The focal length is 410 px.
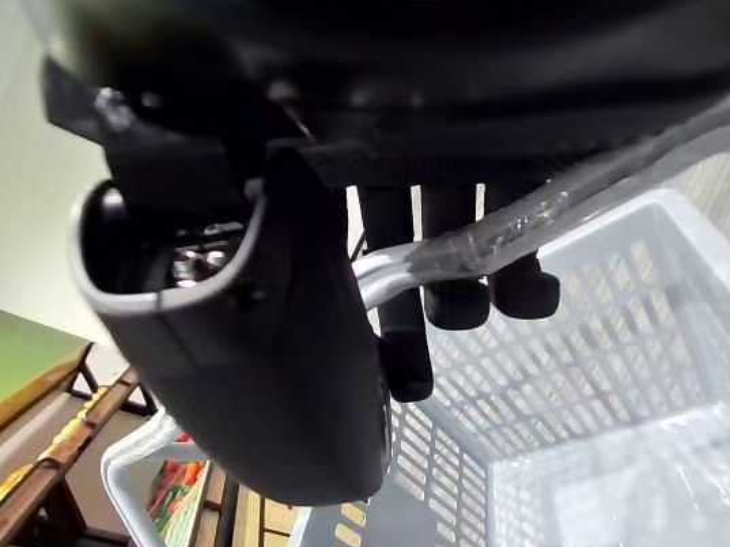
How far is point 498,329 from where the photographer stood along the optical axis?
1.031 feet

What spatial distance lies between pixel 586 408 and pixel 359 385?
1.064 ft

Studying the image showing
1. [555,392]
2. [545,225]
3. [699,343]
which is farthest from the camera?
[555,392]

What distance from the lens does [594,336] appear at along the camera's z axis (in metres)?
0.29

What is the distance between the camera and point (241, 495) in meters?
1.26

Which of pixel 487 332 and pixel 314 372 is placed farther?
pixel 487 332

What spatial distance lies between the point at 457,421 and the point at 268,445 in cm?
33.2

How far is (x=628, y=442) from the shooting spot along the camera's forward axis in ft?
1.01

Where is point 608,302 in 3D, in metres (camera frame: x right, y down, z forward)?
(0.169, 0.020, 0.272)

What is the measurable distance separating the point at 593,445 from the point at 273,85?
1.251ft

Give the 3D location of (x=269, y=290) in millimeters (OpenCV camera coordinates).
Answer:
(-12, 2, 55)

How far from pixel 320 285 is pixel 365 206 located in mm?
56

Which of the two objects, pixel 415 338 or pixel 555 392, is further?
pixel 555 392

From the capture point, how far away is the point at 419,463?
1.050ft

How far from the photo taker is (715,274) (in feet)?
0.54

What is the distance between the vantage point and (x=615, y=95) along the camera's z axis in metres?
0.05

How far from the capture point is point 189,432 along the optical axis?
0.07 m

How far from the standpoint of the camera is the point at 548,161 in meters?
0.06

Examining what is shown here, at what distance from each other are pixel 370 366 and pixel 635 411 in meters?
0.33

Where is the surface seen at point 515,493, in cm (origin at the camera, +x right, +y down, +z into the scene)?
(13.2, 19.2, 34.6)

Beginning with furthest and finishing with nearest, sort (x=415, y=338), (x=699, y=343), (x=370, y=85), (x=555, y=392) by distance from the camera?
(x=555, y=392), (x=699, y=343), (x=415, y=338), (x=370, y=85)

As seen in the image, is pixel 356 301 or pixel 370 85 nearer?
pixel 370 85

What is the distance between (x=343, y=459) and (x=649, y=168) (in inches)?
2.87
